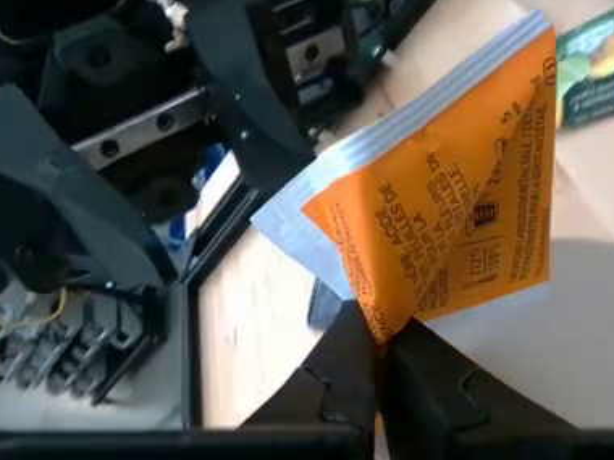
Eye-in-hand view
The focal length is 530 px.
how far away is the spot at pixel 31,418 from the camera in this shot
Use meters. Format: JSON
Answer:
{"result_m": 3.430}
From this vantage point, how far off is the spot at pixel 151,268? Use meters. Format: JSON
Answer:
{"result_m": 0.113}
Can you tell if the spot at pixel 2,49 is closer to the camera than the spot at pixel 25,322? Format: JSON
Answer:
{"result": true}
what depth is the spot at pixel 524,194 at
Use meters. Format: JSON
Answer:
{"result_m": 0.093}
